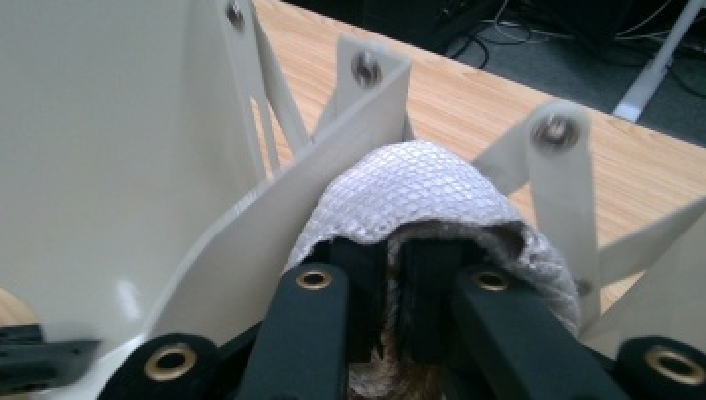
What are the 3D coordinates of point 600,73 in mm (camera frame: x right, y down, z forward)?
(852, -435, 1488)

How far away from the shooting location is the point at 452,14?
1.529 meters

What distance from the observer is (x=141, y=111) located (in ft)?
0.503

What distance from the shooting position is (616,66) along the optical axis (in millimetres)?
1516

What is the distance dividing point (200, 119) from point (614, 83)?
1.624 meters

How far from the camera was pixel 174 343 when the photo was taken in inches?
2.36

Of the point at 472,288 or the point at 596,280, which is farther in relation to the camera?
the point at 596,280

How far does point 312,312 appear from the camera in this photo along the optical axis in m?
0.064

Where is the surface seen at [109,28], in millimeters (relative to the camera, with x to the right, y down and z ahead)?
(-77, -54, 132)

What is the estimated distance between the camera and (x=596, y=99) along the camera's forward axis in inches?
54.72

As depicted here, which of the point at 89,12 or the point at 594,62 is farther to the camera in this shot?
the point at 594,62

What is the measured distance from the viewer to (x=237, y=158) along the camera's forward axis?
188 millimetres

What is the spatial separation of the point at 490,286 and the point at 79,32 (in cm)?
13.8

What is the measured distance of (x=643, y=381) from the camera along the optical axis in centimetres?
5.5

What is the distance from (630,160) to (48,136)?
34.1 centimetres

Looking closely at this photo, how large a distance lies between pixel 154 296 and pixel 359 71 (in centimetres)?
16.6

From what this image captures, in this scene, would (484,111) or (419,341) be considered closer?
(419,341)

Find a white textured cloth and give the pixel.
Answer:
[407, 200]
